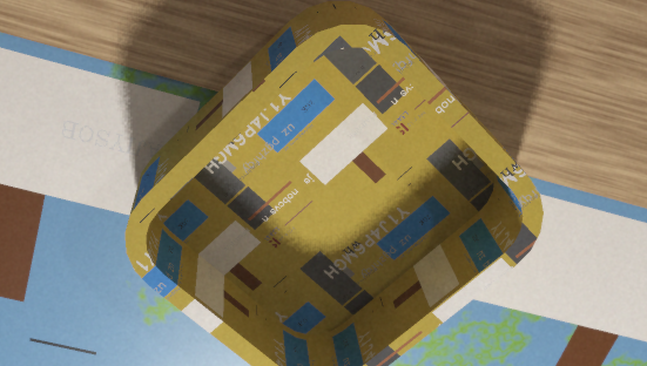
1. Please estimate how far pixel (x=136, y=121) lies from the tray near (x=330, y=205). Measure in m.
Somewhere around 0.066 m.
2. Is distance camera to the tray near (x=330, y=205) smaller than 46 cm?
yes
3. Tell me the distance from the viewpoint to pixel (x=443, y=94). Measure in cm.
Its depth is about 21.1 cm.
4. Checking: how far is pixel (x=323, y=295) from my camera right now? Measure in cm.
That's 26.5 cm.
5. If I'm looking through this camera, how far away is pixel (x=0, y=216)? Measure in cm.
Maybe 24.7 cm.
